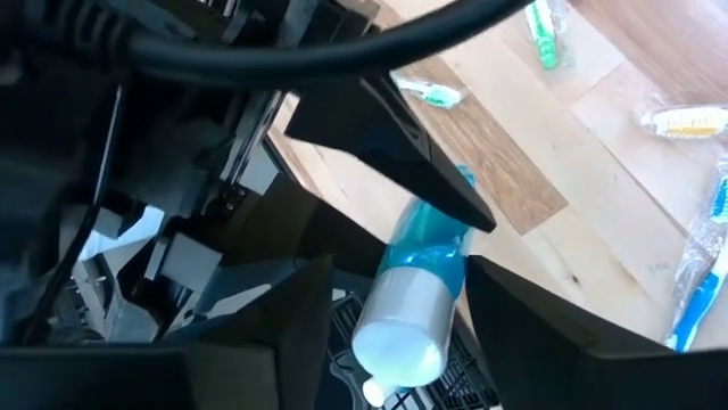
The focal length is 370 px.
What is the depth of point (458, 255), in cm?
10.5
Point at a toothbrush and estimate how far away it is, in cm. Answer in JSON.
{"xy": [698, 121], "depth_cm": 21.0}
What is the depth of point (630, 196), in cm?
25.0
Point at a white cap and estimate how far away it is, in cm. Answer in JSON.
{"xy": [400, 341], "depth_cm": 8.6}
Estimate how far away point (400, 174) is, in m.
0.103
